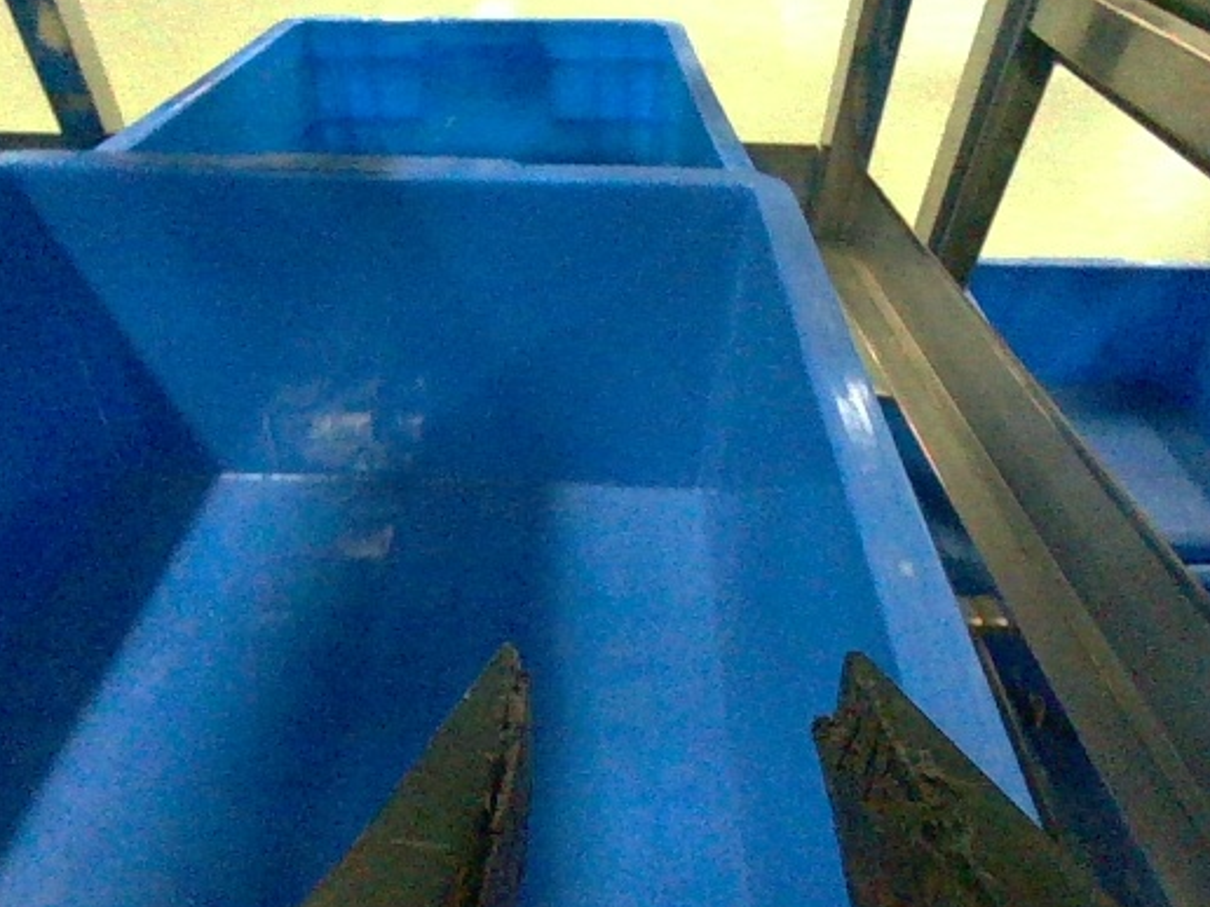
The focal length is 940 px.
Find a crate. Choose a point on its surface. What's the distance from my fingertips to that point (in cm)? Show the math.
Where the fingertips would meet: at (677, 681), depth ≈ 10.1 cm
Crate: at (531, 92), depth ≈ 81.2 cm
Ahead = object depth - fingertip depth = 81.2 - 10.1 = 71.1 cm
Right of the fingertips ≈ -6.4 cm
Down from the fingertips ≈ -35.0 cm
Straight-line distance = √(ahead² + right² + down²) = √(71.1² + (-6.4)² + (-35.0)²) = 79.5 cm
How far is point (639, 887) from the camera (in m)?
0.328
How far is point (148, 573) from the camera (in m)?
0.448
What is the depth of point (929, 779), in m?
0.077
